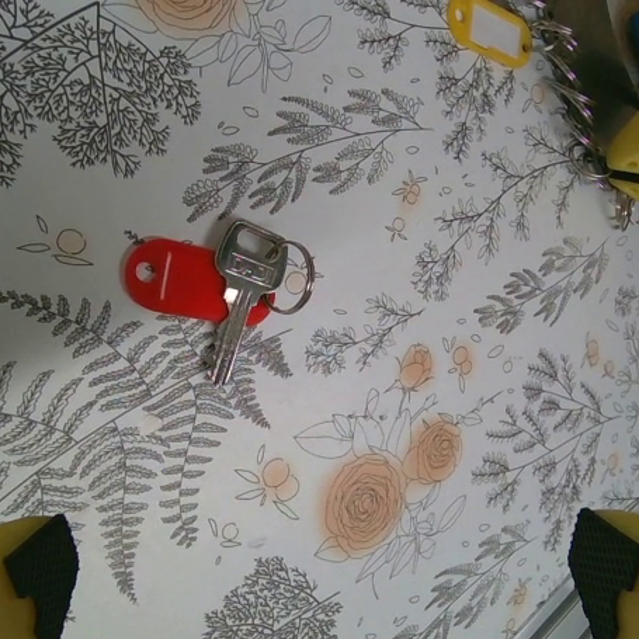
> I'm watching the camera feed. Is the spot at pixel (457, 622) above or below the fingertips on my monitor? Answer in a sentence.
In the frame, the spot at pixel (457, 622) is below the fingertips.
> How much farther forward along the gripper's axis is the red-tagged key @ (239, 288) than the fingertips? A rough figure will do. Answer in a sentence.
That'd be 0.09 m.
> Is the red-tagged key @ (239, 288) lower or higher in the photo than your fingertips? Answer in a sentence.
The red-tagged key @ (239, 288) is higher in the photo.
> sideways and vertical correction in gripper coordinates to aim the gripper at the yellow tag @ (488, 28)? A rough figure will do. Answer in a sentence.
To center the yellow tag @ (488, 28) on the tool axis, the gripper moves 0.07 m to the right and 0.09 m up.
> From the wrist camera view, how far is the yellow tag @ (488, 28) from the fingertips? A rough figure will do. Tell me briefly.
Looks like 0.23 m.
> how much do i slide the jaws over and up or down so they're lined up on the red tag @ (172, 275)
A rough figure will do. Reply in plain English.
0.05 m to the left and 0.02 m up, then it's aligned.
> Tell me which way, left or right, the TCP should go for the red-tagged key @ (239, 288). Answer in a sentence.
Pretty sure it's left.
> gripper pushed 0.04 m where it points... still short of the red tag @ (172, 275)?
Yes.
